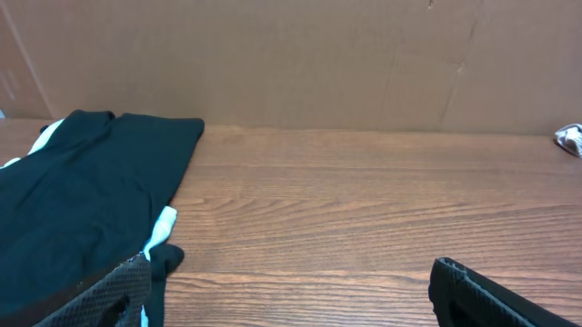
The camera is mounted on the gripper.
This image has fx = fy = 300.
point (546,302) distance to camera = 0.285 m
nearer to lens (point (512,201) / point (426,264)) = point (426,264)
depth at point (263,287) = 0.282 m
point (230,126) depth = 0.603 m
range to point (411,167) = 0.499 m
estimated depth of point (64,26) = 0.491 m
